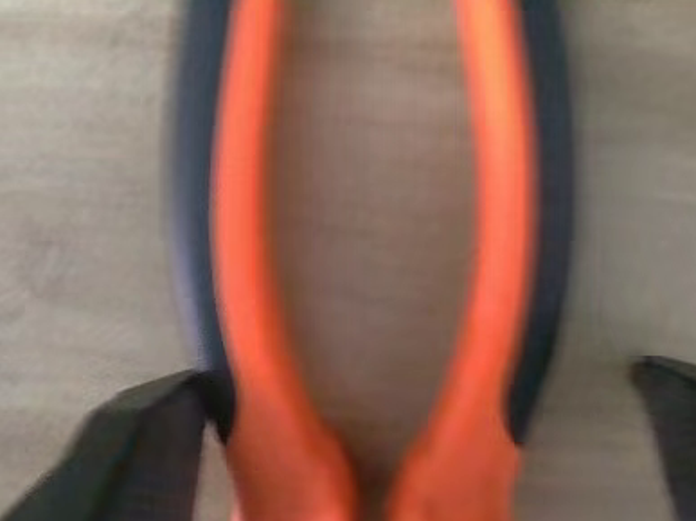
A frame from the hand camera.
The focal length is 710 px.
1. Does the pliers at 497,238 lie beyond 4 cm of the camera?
yes
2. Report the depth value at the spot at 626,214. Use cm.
about 10.0 cm
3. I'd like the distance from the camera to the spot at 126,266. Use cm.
about 10.7 cm
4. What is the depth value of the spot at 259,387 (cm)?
about 9.3 cm
